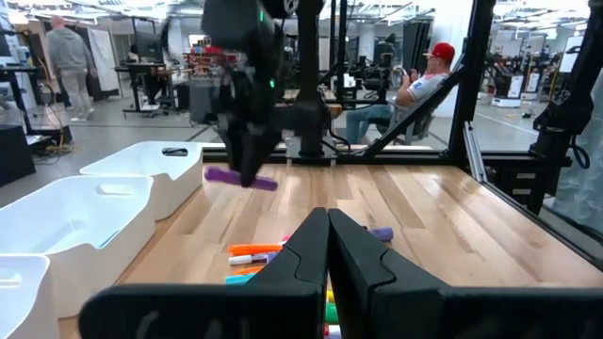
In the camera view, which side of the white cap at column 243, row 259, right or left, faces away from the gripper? left
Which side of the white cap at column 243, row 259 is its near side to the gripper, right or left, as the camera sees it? right
